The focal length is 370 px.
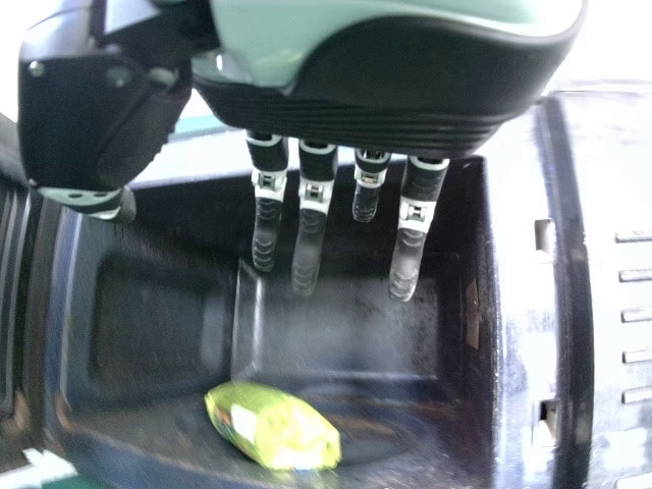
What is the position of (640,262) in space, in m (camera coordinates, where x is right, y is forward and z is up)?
(0.135, 0.133, -0.019)

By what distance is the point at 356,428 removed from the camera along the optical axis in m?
0.33

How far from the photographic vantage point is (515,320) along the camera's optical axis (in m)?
0.17

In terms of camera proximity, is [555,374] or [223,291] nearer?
[555,374]

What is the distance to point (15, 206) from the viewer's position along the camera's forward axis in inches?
7.95

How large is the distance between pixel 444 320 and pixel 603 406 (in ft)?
1.13

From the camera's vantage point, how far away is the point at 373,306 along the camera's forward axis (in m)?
0.50

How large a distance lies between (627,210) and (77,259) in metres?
0.36

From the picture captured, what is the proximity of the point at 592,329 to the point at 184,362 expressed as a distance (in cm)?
40.2

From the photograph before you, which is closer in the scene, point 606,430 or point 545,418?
point 606,430

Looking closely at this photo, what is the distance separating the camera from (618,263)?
0.449ft

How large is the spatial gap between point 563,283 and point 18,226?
1.143 ft

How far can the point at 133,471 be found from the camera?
19.0 cm

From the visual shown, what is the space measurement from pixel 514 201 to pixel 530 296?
52 millimetres

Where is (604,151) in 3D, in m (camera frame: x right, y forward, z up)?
(0.130, 0.153, 0.034)

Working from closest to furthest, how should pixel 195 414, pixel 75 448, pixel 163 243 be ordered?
pixel 75 448
pixel 195 414
pixel 163 243

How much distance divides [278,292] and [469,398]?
1.008 ft

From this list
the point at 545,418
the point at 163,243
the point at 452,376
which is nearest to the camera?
the point at 545,418

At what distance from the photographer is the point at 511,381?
0.16 m

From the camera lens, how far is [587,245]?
0.14 metres

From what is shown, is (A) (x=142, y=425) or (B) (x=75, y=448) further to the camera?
(A) (x=142, y=425)

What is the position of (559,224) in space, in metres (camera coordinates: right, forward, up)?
(0.115, 0.175, -0.002)

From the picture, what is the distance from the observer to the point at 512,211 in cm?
18.9
